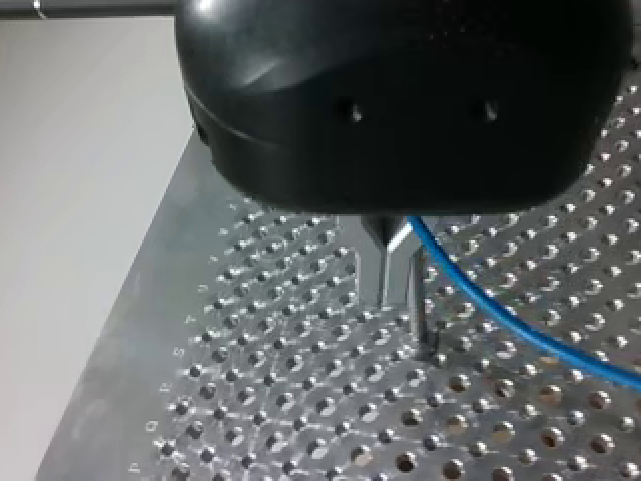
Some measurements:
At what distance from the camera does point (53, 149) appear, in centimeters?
~49.0 cm

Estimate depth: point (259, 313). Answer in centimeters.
~32.4 cm

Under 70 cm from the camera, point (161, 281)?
yes

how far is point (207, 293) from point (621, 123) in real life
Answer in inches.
~10.4 in

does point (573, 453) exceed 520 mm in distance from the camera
no

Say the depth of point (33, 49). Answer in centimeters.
~58.9 cm

